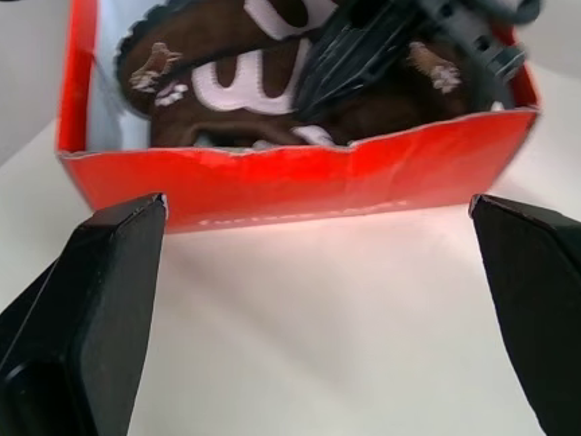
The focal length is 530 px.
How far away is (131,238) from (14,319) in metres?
0.02

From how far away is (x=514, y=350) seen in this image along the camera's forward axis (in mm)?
89

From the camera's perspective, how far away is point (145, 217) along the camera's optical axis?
0.299 feet

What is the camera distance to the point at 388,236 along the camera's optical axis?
27.9cm

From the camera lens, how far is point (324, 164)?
0.23 meters

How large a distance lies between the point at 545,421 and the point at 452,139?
15.6cm

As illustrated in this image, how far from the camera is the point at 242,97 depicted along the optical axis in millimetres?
251

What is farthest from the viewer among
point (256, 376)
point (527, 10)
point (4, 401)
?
point (256, 376)

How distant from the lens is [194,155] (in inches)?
8.18

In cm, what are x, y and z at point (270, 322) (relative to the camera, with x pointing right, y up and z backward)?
(-1.0, -5.0, -26.1)

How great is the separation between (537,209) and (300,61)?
190mm

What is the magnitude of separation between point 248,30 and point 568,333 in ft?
0.77

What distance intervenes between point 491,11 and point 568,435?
16.2cm

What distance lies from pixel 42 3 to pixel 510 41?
312mm

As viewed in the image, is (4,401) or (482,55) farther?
(482,55)

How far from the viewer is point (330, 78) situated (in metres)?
0.24

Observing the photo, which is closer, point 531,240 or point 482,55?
point 531,240

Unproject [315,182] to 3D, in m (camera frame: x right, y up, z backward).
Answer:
(0.011, 0.016, -0.242)

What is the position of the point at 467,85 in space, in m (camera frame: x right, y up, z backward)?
(0.079, 0.060, -0.237)

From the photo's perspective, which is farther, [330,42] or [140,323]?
[330,42]

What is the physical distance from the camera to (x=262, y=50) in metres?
0.26

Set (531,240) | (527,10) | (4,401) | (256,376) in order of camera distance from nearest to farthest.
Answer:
1. (4,401)
2. (531,240)
3. (527,10)
4. (256,376)

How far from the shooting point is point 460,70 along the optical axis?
0.780ft
